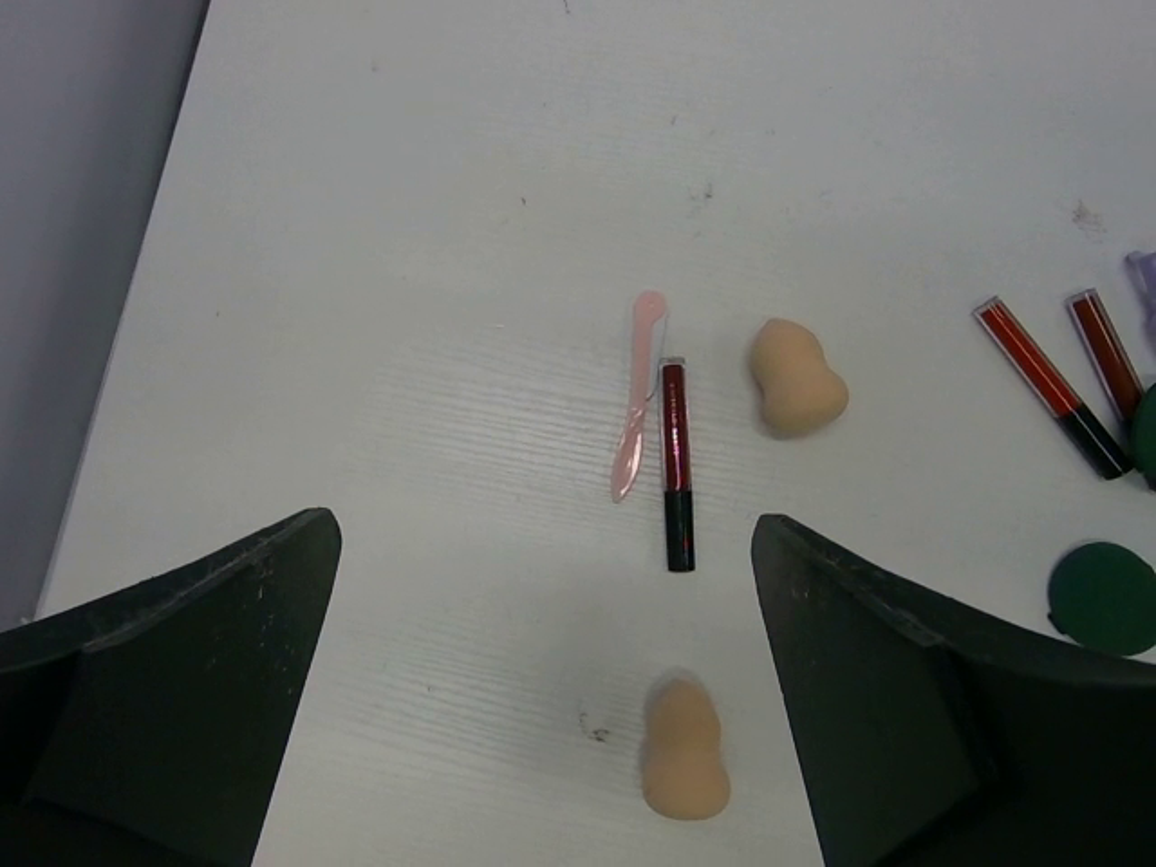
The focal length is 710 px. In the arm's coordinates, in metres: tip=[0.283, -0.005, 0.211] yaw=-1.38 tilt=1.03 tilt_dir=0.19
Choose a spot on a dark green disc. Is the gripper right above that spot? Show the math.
Dark green disc: pixel (1102, 587)
Going straight down, the gripper lands at: (562, 538)
Offset right in the picture ≈ 0.254 m
Offset up in the picture ≈ -0.023 m
Picture right, in the arm's axes = (cos(yaw), sin(yaw)) = (cos(-1.38), sin(-1.38)) = (0.190, -0.982)
Picture up, in the arm's axes = (-sin(yaw), cos(yaw)) = (0.982, 0.190)
Move = offset right × picture right + offset up × picture up = 0.254 × (0.190, -0.982) + (-0.023) × (0.982, 0.190) = (0.026, -0.254) m
New position = tip + move = (0.283, -0.005) + (0.026, -0.254) = (0.309, -0.259) m
Length of the move = √(0.026² + (-0.254)²) = 0.255 m
Lined up (within 0.02 m)? 0.255 ≥ 0.02, so no
